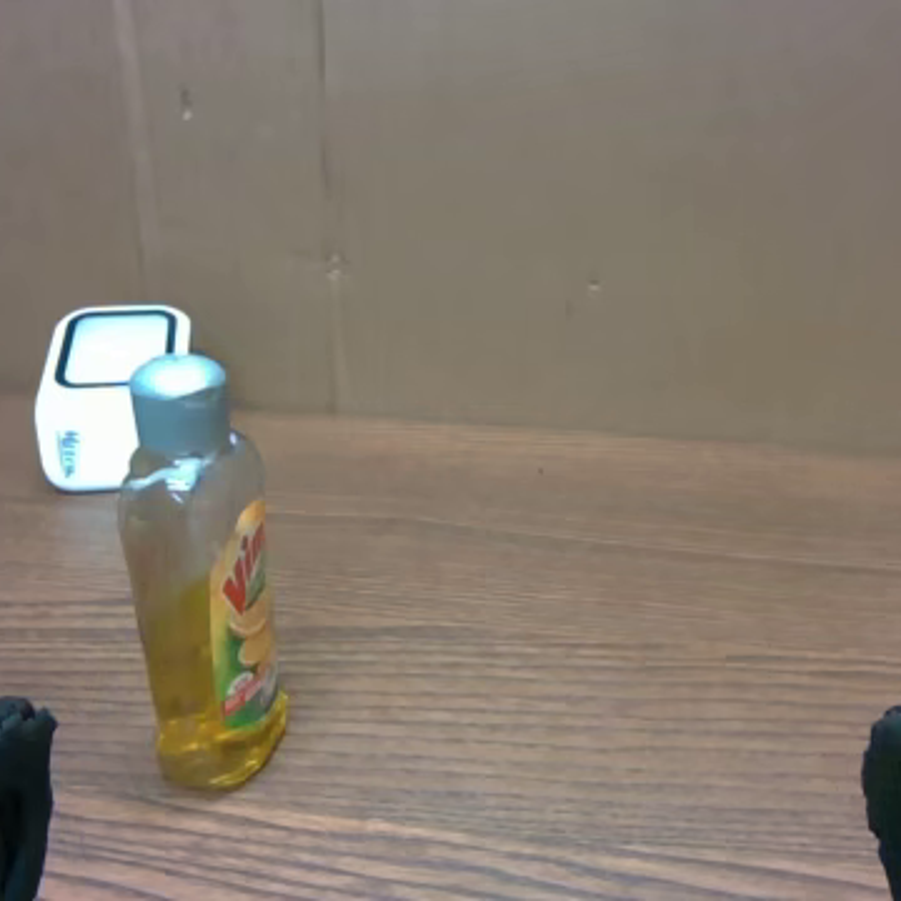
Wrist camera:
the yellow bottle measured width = 46 mm.
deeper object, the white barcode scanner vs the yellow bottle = The white barcode scanner.
